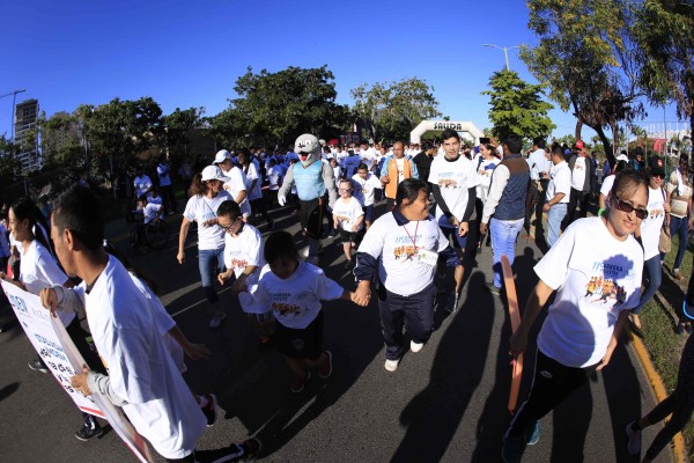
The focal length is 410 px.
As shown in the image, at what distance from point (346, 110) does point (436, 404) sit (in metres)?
38.0

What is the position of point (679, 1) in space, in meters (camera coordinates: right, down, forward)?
(9.03, -6.24, 11.05)

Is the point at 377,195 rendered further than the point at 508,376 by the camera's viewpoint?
Yes

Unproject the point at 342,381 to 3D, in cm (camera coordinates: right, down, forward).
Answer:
(-4, 144, 392)

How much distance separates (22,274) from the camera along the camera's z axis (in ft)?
11.5

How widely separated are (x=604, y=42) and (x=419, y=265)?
14.5 metres

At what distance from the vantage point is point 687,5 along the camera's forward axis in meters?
11.0

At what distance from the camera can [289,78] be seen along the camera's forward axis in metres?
36.5

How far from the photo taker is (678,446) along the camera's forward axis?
3008mm

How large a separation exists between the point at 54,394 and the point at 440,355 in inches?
155

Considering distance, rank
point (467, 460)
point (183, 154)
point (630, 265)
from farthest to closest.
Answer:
point (183, 154), point (467, 460), point (630, 265)

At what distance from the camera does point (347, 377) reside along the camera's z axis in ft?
13.0

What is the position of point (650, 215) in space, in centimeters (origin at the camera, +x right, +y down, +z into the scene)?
(363, -19, 486)

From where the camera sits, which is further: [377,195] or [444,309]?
[377,195]

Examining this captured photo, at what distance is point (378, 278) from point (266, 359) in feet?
5.11

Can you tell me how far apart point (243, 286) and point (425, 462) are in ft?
6.77

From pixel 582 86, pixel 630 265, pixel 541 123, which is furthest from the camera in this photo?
pixel 541 123

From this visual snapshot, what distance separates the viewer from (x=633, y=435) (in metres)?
2.96

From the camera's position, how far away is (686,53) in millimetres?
11383

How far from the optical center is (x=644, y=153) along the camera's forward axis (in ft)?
48.5

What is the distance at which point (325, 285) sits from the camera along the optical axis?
133 inches

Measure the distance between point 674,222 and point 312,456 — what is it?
6.41 meters

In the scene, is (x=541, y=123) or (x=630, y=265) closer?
(x=630, y=265)
